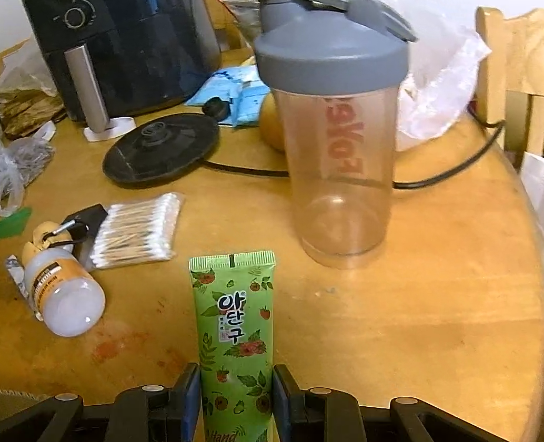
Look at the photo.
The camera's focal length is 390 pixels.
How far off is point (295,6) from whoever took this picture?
18.1 cm

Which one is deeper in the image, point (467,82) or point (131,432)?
point (467,82)

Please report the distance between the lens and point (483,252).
27.9 cm

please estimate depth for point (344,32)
17.4 cm

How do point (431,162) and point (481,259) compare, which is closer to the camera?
point (481,259)

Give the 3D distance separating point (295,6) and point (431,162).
25.3 cm

